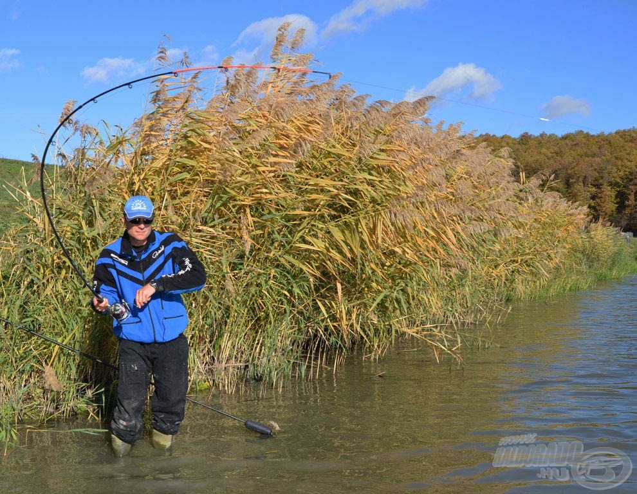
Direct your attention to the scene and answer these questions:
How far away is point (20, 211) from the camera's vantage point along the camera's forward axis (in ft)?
18.5

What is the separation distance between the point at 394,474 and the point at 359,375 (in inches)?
107

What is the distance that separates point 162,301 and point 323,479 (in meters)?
1.57

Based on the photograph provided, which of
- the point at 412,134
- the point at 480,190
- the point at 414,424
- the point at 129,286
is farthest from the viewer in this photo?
the point at 480,190

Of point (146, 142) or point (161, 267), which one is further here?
point (146, 142)

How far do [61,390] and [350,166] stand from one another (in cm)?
317

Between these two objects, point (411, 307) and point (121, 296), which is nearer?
point (121, 296)

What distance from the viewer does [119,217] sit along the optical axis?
18.0ft

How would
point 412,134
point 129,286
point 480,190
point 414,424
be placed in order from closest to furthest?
point 129,286 < point 414,424 < point 412,134 < point 480,190

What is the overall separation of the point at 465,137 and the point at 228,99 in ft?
18.0

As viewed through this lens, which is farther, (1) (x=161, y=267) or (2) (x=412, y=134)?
(2) (x=412, y=134)

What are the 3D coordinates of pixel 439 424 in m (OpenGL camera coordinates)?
(0.96, -1.41, -5.36)

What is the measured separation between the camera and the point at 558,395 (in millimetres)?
6199

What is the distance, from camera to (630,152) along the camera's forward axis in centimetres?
5272

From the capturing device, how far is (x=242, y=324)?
599cm

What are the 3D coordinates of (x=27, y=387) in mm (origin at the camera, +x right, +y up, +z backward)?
(-2219, -1072, -5148)

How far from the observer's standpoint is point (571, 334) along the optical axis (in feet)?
31.7

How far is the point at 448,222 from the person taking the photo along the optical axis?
23.8 feet

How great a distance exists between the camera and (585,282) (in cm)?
1636

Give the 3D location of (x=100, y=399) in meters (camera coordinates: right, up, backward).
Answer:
(-1.79, -1.25, -5.55)

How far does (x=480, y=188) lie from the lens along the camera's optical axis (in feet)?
31.4

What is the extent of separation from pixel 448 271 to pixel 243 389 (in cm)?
296

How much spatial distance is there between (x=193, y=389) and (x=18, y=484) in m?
2.08
